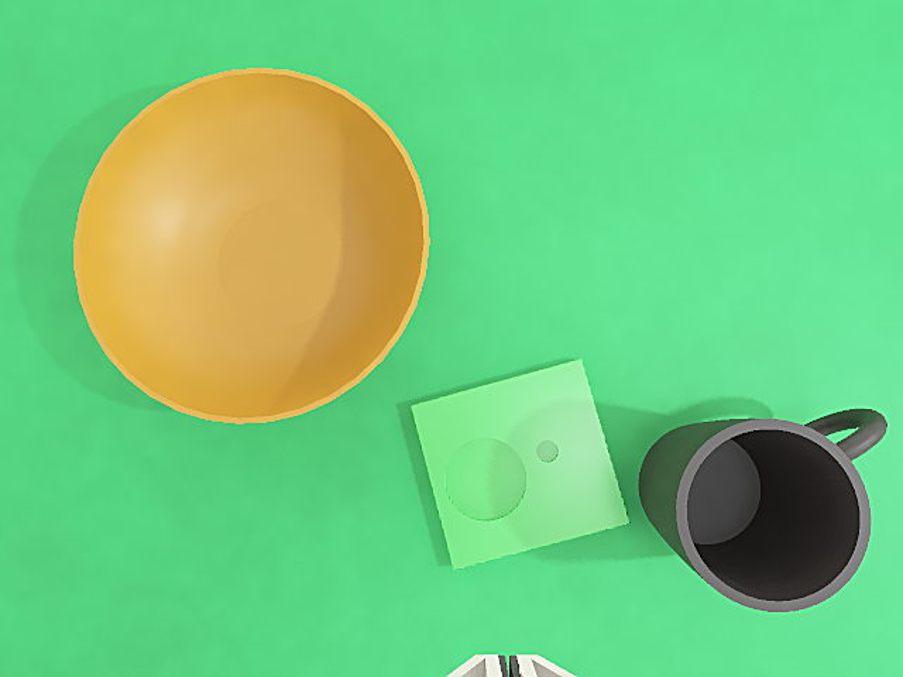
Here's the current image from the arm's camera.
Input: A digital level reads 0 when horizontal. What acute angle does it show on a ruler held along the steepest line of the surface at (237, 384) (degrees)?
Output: 49 degrees
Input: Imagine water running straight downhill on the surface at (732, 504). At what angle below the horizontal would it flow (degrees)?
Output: 0 degrees
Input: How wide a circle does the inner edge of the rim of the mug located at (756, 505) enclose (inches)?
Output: 2.9 inches
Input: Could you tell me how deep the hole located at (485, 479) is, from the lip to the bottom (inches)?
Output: 0.2 inches
